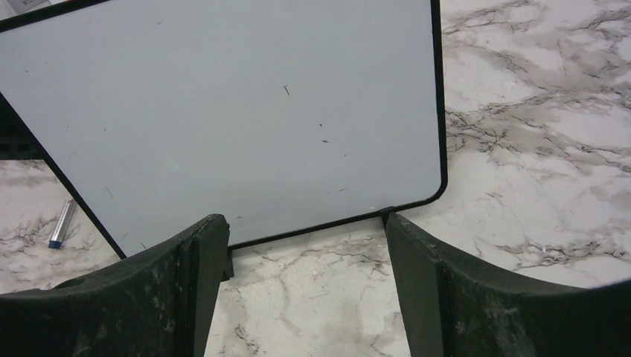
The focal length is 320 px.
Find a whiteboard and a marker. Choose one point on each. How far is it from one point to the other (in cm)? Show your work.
Whiteboard: at (244, 109), depth ≈ 23.0 cm
Marker: at (59, 230), depth ≈ 35.1 cm
Gap across the image ≈ 25.5 cm
Depth gap = 35.1 - 23.0 = 12.1 cm
Total distance = √(gap across the image² + depth gap²) = √(25.5² + 12.1²) = 28.2 cm
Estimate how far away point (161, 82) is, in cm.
21.5
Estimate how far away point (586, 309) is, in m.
0.04
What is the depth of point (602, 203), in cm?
28.8
